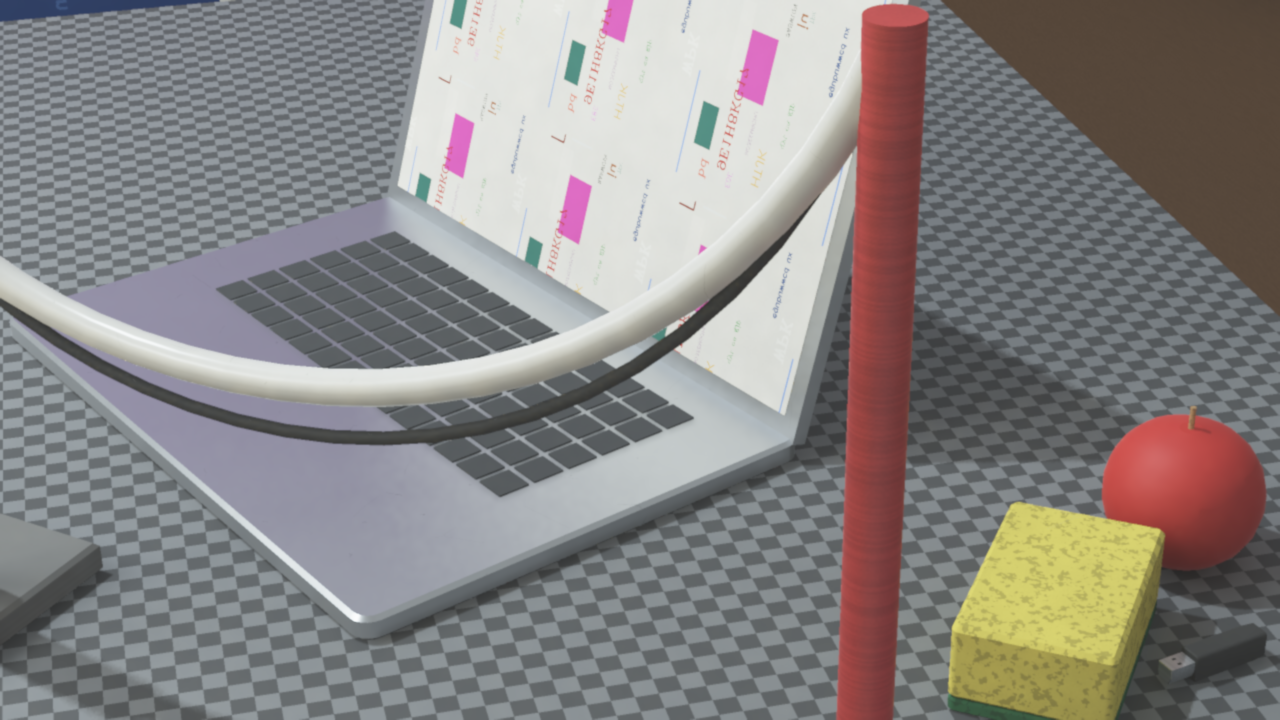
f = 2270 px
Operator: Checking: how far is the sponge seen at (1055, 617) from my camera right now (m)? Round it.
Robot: About 0.88 m from the camera.
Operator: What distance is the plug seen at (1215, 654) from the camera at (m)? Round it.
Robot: It's about 0.90 m away.
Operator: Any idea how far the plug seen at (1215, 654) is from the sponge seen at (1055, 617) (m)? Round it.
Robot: About 0.07 m.
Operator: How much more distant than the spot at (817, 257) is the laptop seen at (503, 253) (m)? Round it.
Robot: My estimate is 0.18 m.
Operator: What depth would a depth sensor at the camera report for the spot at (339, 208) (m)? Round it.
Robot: Somewhere near 1.31 m.
